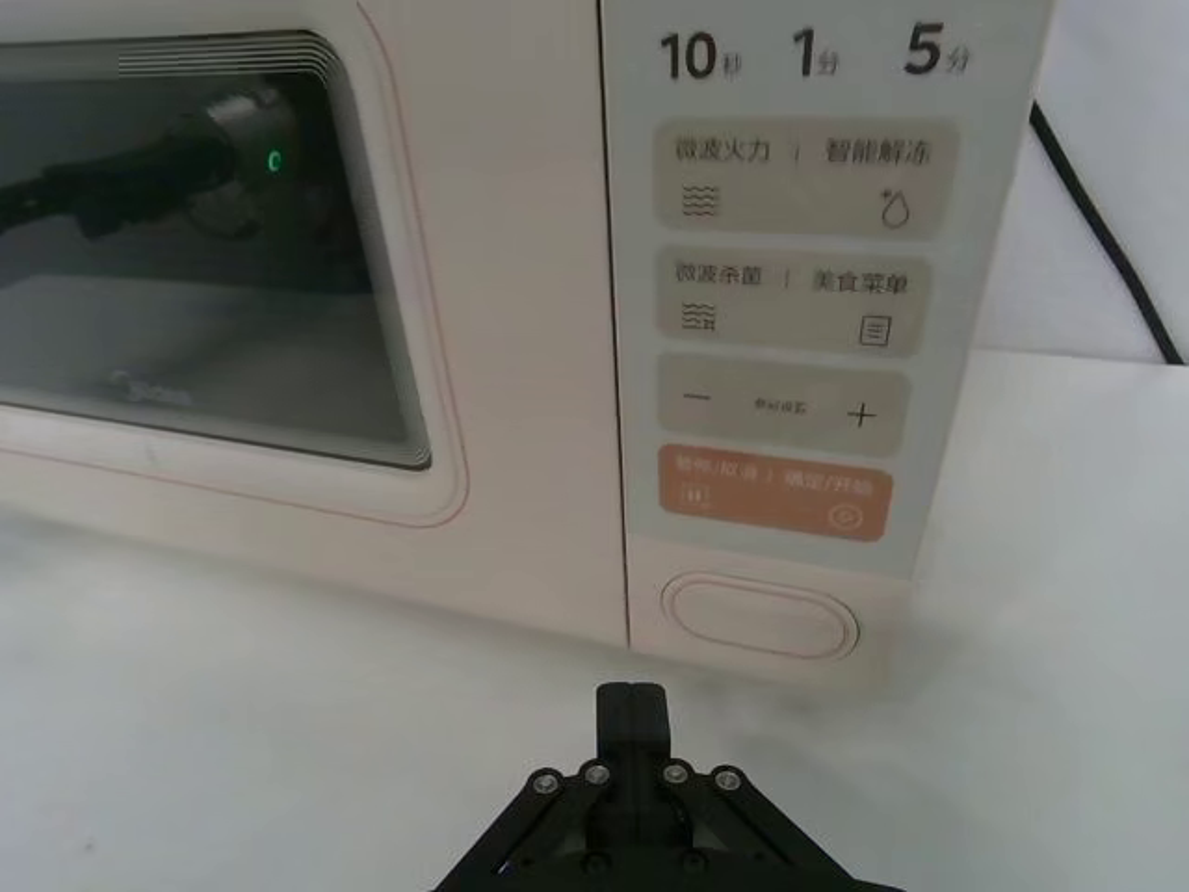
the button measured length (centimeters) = 5.6
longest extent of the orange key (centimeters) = 5.9
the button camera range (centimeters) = 21.7
